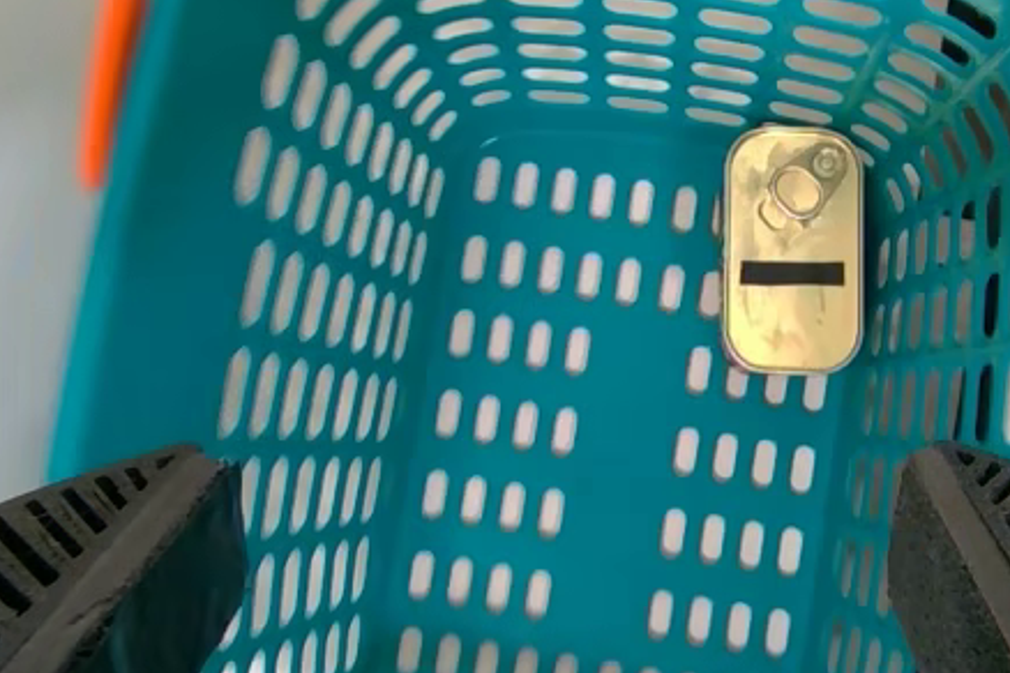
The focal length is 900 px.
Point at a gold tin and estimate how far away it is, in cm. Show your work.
Position in the image: (796, 194)
Endpoints: (790, 372), (795, 128)
Size in the image = sqrt((795 - 790)^2 + (372 - 128)^2) = 244 px
Physical size: about 9.5 cm
Depth = focal length * physical size / size in the image = 900 * 9.5 / 244 = 35.0 cm
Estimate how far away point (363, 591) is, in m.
0.342
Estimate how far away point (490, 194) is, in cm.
36.3
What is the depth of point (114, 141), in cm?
19.0
